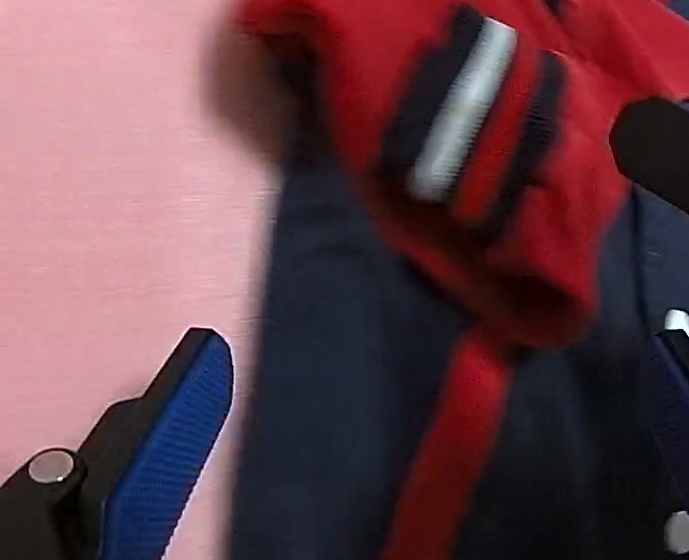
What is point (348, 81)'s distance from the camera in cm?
16.1

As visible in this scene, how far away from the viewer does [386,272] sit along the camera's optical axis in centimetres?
17.6

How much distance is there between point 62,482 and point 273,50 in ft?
0.468

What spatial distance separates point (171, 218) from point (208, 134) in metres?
0.026

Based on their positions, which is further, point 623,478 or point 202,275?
point 623,478

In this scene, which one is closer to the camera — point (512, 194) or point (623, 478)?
point (512, 194)

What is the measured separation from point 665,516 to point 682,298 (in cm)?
8.7

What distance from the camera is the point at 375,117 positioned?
6.48 inches

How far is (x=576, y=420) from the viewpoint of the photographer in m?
0.195

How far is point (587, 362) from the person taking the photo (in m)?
0.202

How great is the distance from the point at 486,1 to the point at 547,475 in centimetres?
14.9

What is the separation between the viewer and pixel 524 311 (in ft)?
0.613

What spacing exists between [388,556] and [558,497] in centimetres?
6.0

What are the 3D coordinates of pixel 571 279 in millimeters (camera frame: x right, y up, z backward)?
(63, -1, -171)

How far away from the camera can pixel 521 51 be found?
0.543ft

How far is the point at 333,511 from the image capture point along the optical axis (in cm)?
15.5

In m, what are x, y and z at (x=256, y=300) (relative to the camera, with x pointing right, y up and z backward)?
(-0.023, -0.006, -0.167)

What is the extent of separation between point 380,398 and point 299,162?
6.9cm

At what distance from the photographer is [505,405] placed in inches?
7.28

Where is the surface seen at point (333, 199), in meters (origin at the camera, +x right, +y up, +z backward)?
(-0.003, 0.022, -0.173)
